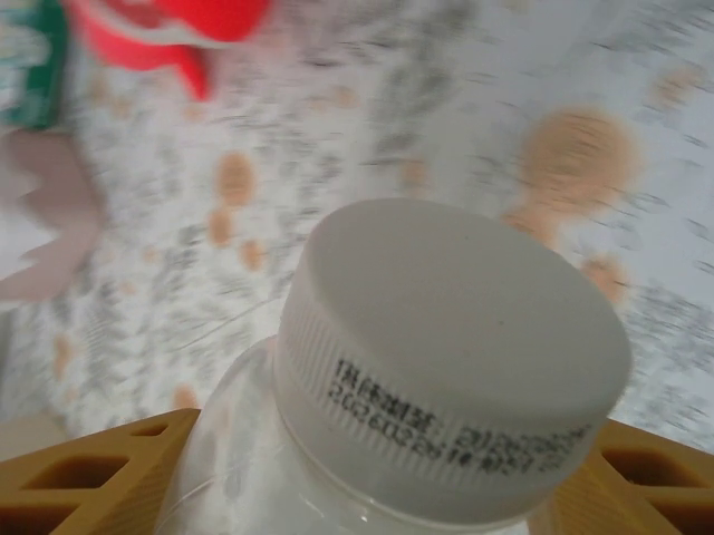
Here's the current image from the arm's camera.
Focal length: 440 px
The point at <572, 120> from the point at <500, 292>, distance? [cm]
I'd say 16 centimeters.
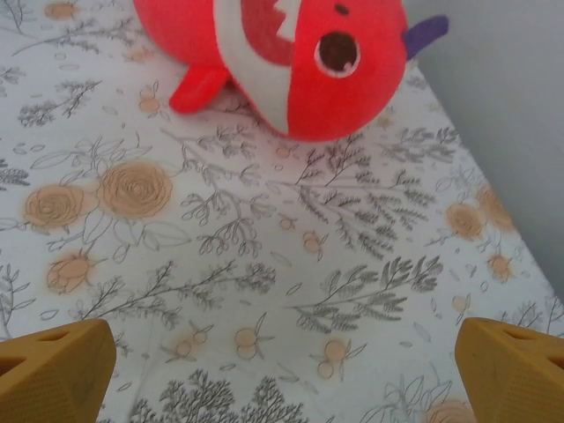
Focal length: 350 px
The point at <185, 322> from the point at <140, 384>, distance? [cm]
I'd say 3 centimeters.
